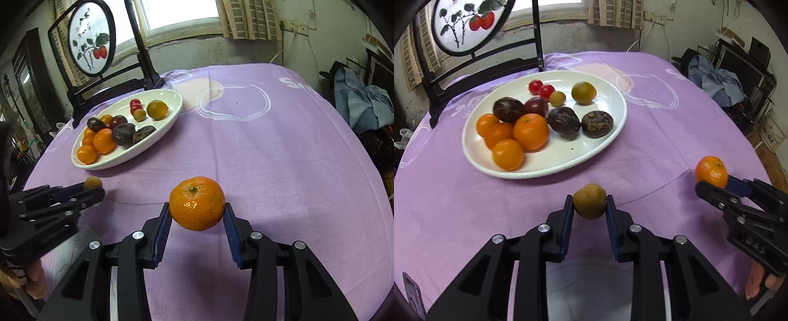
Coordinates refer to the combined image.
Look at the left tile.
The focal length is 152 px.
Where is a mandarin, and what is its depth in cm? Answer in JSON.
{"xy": [197, 204], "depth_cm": 10.0}
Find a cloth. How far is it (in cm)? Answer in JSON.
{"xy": [293, 83], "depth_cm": 28.5}
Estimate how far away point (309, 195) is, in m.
0.131
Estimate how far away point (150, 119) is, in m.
0.285
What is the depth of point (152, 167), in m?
0.206
